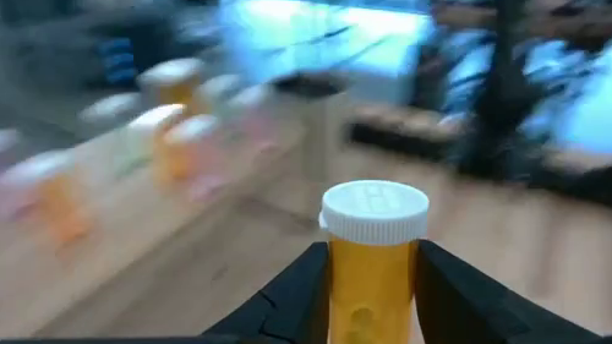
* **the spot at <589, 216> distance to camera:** 53 cm.
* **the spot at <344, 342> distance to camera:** 11 cm.
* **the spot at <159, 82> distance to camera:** 42 cm.
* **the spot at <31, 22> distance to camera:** 311 cm.
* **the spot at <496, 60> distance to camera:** 54 cm.
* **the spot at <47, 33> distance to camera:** 313 cm.
